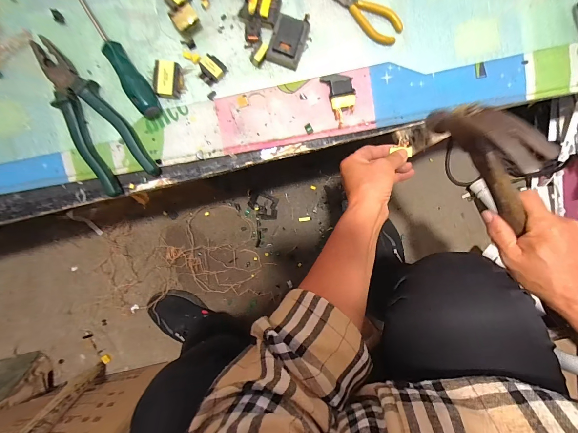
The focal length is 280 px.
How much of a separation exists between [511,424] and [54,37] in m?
0.594

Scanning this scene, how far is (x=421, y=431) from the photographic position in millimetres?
188

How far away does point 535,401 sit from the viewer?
0.620ft

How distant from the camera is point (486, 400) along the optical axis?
0.669 feet

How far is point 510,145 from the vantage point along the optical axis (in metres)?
0.234

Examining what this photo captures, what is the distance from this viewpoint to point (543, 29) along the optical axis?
0.362 m

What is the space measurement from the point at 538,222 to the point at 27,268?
3.066 ft

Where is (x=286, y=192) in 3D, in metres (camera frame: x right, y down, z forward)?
(-0.005, -0.056, 0.665)

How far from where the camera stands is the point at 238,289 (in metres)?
0.668

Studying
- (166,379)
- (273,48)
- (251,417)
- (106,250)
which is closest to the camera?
(251,417)

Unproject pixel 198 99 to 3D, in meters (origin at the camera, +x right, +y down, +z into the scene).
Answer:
(-0.117, -0.151, 0.361)

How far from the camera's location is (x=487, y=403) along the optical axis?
20.2cm

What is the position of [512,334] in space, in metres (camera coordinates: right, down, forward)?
(0.199, 0.105, 0.248)

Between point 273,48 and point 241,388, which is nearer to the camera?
point 241,388

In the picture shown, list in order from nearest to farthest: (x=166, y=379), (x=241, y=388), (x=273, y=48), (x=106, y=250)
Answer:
(x=241, y=388) < (x=166, y=379) < (x=273, y=48) < (x=106, y=250)

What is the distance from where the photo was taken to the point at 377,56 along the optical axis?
14.25 inches

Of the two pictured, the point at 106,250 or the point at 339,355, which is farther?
the point at 106,250

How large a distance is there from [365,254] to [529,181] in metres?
0.606

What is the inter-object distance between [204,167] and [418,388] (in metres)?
0.339

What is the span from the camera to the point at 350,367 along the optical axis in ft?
0.847

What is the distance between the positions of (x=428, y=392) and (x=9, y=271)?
33.08 inches

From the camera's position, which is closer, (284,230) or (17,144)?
(17,144)

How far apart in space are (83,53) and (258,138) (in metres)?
0.243
